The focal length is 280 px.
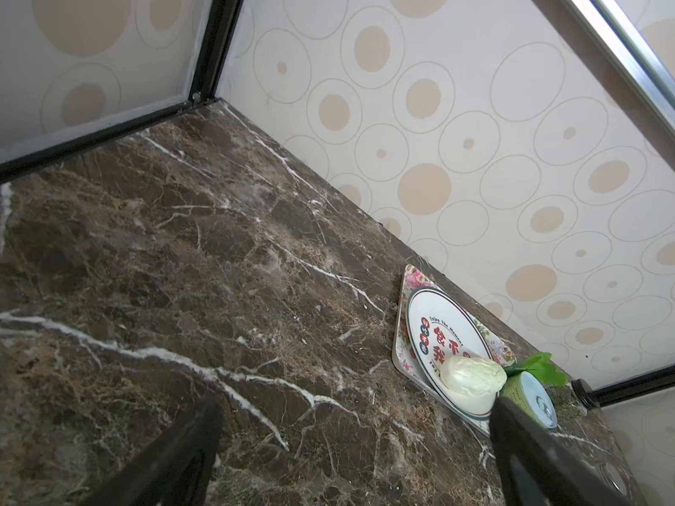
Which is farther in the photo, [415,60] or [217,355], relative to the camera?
[415,60]

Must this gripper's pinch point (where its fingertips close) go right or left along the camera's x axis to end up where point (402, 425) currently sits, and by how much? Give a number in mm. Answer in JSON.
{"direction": "right", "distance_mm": 73}

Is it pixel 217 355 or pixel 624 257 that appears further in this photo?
pixel 624 257

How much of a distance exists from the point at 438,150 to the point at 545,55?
0.194m

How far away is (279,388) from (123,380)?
0.122 meters

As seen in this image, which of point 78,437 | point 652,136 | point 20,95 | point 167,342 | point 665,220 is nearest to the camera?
point 78,437

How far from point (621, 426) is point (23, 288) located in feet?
3.792

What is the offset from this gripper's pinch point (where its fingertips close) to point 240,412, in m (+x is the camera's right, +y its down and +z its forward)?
(-0.086, 0.077, 0.152)

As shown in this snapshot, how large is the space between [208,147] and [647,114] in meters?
0.674

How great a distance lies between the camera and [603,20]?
0.354 metres

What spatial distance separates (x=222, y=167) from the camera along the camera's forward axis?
16.12 inches

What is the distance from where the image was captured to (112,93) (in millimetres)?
378

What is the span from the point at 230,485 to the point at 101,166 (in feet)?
1.013

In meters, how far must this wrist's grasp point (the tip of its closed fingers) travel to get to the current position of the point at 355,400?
0.242

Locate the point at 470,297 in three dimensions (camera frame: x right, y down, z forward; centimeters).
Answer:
(30.1, 9.5, 62.3)

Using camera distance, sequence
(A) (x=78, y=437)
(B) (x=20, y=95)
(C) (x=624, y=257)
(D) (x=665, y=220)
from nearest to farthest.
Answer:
1. (A) (x=78, y=437)
2. (B) (x=20, y=95)
3. (D) (x=665, y=220)
4. (C) (x=624, y=257)

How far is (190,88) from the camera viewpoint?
52.1 centimetres

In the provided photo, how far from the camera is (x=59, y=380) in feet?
0.650

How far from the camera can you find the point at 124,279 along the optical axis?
256 mm

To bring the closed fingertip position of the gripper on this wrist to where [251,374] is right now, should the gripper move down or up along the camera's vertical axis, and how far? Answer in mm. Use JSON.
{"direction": "down", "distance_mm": 55}

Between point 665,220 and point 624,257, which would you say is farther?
point 624,257

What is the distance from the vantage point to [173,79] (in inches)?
18.47

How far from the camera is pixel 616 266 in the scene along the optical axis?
1.844 ft

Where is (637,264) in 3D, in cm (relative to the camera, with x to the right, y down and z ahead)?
(62.0, 2.2, 55.0)

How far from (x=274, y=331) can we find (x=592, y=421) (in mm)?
785

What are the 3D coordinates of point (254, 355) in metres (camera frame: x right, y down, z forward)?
(-0.080, 0.094, 0.280)

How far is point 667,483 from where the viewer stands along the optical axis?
23.08 inches
